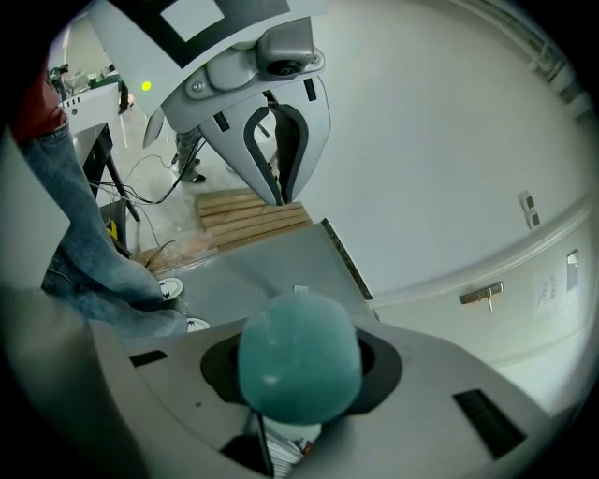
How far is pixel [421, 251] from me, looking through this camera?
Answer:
The camera is 96.2 cm from pixel [421, 251].
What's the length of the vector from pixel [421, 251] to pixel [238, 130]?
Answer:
~137.4 cm
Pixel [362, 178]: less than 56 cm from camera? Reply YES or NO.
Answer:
NO
